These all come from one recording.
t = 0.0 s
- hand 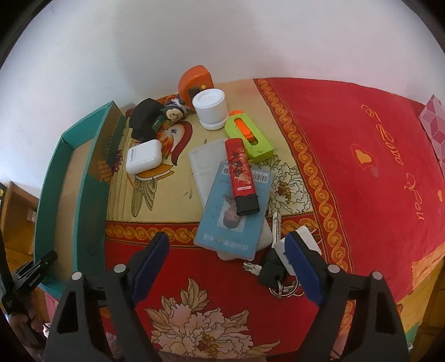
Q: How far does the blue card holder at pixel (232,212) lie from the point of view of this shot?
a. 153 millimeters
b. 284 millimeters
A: a. 153 millimeters
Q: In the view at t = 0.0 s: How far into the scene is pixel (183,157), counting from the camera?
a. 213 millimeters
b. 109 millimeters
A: a. 213 millimeters
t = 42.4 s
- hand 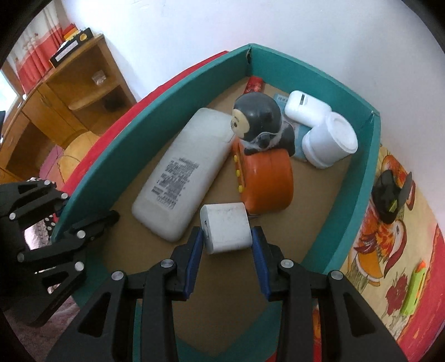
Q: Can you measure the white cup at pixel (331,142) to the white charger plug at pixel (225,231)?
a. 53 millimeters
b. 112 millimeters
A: b. 112 millimeters
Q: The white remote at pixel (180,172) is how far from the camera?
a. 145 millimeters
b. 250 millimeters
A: a. 145 millimeters
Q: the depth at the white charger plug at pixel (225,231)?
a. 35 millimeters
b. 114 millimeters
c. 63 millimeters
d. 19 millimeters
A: b. 114 millimeters
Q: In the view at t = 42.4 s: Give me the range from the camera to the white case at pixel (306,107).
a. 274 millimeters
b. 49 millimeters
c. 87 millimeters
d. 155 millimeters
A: d. 155 millimeters
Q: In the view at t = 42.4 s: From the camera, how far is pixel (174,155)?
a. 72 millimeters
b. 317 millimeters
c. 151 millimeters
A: c. 151 millimeters
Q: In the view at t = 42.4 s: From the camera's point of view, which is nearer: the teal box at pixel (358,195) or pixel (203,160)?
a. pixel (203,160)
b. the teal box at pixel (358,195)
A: b. the teal box at pixel (358,195)
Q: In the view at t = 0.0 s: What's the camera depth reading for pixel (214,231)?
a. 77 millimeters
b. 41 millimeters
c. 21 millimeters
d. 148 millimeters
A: d. 148 millimeters
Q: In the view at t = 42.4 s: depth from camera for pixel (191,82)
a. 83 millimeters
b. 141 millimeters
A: b. 141 millimeters
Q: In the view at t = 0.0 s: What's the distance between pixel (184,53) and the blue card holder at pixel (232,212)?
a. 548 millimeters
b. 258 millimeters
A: b. 258 millimeters
